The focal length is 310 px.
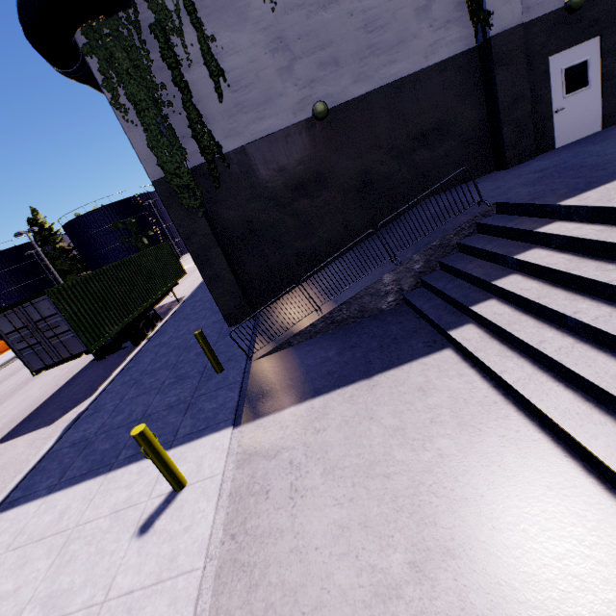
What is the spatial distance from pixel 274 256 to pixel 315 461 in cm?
727

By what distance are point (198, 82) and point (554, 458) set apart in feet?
35.8

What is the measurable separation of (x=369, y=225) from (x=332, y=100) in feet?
12.3

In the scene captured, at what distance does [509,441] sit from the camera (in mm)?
3482

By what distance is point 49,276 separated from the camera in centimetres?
5434

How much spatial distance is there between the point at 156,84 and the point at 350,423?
9400 millimetres

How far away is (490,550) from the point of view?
8.82 ft

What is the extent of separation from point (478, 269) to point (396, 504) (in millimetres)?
4549

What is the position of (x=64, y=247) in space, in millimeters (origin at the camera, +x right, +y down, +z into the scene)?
(-42807, -10596, 54250)

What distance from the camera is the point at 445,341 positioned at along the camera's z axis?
218 inches

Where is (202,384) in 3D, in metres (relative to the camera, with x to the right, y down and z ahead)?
(-2.56, 1.86, 7.47)

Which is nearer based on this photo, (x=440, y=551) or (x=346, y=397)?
(x=440, y=551)

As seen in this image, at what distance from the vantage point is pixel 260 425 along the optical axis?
5.34 m

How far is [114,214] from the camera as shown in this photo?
167 feet

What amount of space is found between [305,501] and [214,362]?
4.54 m

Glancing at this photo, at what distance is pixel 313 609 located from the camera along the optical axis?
2.78 m

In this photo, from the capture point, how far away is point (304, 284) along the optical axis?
10.4 meters

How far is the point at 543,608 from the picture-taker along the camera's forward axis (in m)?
2.28

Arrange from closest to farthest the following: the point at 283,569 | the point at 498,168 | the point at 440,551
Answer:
the point at 440,551 < the point at 283,569 < the point at 498,168

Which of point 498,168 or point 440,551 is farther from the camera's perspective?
point 498,168

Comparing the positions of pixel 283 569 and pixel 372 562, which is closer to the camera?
pixel 372 562

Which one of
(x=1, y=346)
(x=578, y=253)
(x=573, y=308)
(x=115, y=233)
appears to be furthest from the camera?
(x=115, y=233)

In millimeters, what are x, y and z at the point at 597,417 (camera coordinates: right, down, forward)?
(2931, 1107, 3121)
